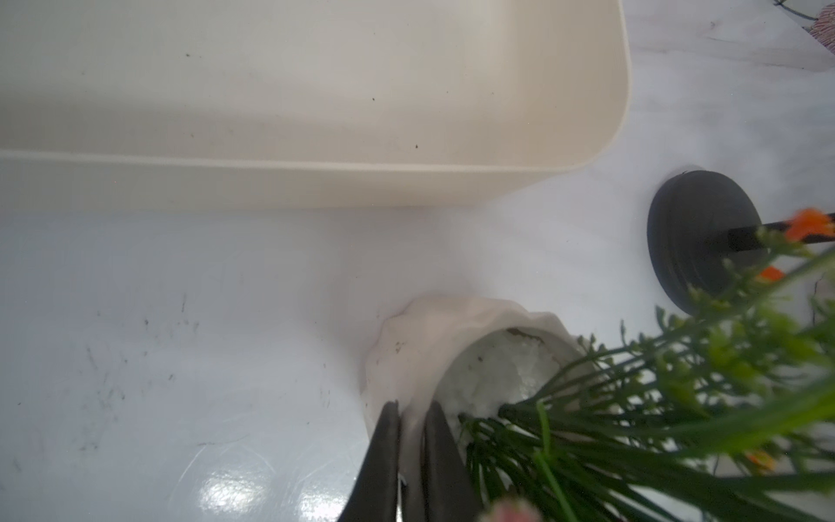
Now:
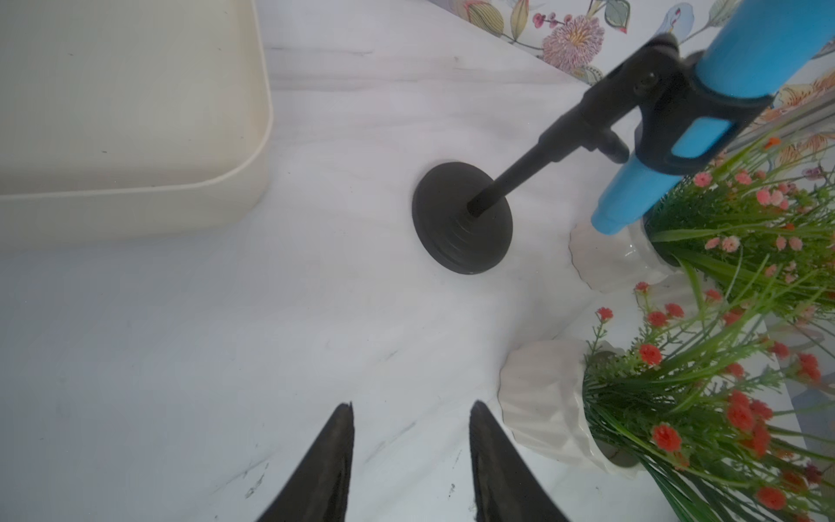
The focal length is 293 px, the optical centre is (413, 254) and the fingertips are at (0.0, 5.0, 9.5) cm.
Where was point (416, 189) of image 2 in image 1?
[657, 196]
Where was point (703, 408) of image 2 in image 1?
out of view
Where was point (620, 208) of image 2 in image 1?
out of view
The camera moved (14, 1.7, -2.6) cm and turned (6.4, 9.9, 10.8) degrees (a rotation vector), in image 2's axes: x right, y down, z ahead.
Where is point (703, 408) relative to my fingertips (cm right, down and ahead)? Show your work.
Same point in image 1: out of view, so can't triangulate
Depth ~ 15.3 cm
Right of the camera ~ 15.2 cm
Down from the camera ~ 7.6 cm
Offset = (right, down, depth) - fingertips = (15.2, 7.6, 15.3) - (0.0, 5.0, 9.5) = (15.2, 2.6, 5.8) cm
Between the fingers? no
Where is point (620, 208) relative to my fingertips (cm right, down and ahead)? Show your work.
Same point in image 1: out of view, so can't triangulate
Depth ~ 20.6 cm
Right of the camera = (x - centre x) * depth / focal length = (620 - 413) * 20.6 / 293 = 14.6 cm
Down from the camera = (y - centre y) * depth / focal length = (208 - 254) * 20.6 / 293 = -3.2 cm
Offset = (right, down, depth) - fingertips = (14.6, -3.2, 20.6) - (0.0, 5.0, 9.5) = (14.6, -8.2, 11.1) cm
Between the fingers? no
